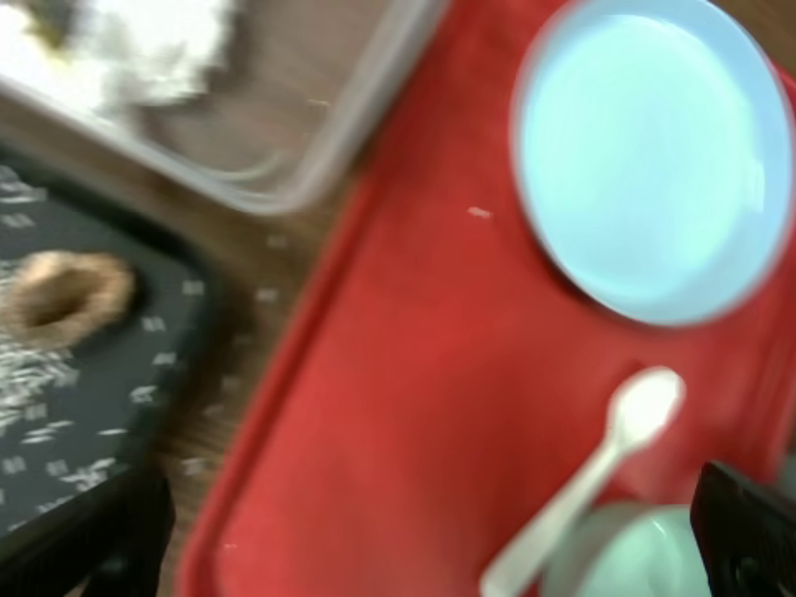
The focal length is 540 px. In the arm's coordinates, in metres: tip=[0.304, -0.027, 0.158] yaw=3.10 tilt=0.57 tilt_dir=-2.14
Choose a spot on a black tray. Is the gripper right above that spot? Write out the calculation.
Black tray: pixel (131, 362)
Where the gripper would land: (327, 378)
Offset right in the picture ~ -0.083 m
Offset up in the picture ~ 0.010 m
Picture right, in the arm's axes = (cos(yaw), sin(yaw)) = (cos(3.10), sin(3.10)) = (-0.999, 0.042)
Picture up, in the arm's axes = (-sin(yaw), cos(yaw)) = (-0.042, -0.999)
Move = offset right * picture right + offset up * picture up = -0.083 * (-0.999, 0.042) + 0.010 * (-0.042, -0.999) = (0.082, -0.013) m
Target = tip + move = (0.304, -0.027) + (0.082, -0.013) = (0.386, -0.040) m
Distance to move = sqrt(0.082**2 + (-0.013)**2) = 0.083 m
Lined up (within 0.02 m)? 0.083 >= 0.02, so no
